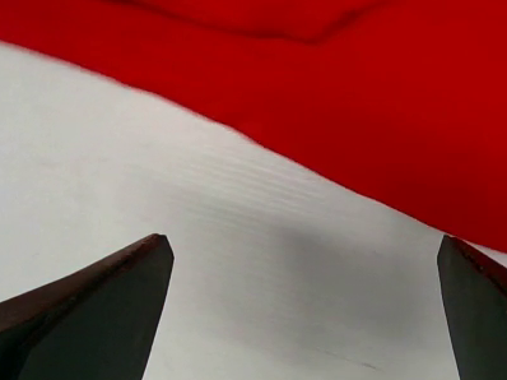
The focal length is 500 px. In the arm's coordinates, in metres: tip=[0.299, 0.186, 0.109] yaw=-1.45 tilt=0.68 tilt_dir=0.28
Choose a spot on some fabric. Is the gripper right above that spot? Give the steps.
Fabric: pixel (459, 46)
Going straight down, the gripper lands at: (338, 183)
Error right in the image ≈ 0.053 m
Error up in the image ≈ 0.064 m
Image right, in the arm's axes = (cos(yaw), sin(yaw)) = (cos(-1.45), sin(-1.45)) = (0.121, -0.993)
Image up, in the arm's axes = (-sin(yaw), cos(yaw)) = (0.993, 0.121)
Move = error right * image right + error up * image up = 0.053 * (0.121, -0.993) + 0.064 * (0.993, 0.121) = (0.070, -0.045) m
New position = tip + move = (0.299, 0.186) + (0.070, -0.045) = (0.369, 0.141) m
Length of the move = sqrt(0.070^2 + (-0.045)^2) = 0.083 m
Lined up (within 0.02 m)? 0.083 >= 0.02, so no
